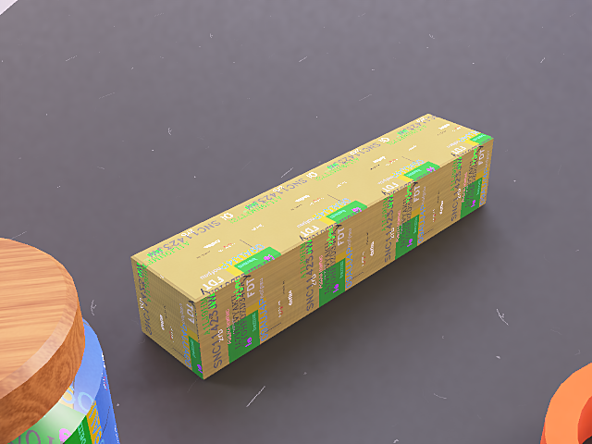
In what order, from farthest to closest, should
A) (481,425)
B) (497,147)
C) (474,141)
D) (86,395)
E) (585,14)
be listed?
1. (585,14)
2. (497,147)
3. (474,141)
4. (481,425)
5. (86,395)

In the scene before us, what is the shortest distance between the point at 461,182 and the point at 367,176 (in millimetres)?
54

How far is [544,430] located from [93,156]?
0.31 metres

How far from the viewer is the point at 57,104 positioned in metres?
0.54

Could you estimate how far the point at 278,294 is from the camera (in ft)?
1.06

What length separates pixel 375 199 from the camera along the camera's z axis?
34.7cm

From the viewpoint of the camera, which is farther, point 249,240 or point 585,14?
point 585,14

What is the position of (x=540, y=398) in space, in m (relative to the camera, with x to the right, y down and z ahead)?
(0.091, 0.065, 0.299)

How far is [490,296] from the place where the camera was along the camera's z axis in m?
0.35

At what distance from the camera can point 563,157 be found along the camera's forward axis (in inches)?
18.11

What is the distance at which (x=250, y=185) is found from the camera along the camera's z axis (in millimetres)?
439

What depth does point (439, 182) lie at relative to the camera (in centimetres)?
37.7

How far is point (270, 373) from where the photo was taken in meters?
0.31

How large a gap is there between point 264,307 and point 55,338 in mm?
161

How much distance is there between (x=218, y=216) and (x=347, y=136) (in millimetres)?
171

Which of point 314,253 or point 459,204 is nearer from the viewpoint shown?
point 314,253

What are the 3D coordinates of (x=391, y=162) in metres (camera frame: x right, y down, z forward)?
(0.045, -0.028, 0.376)
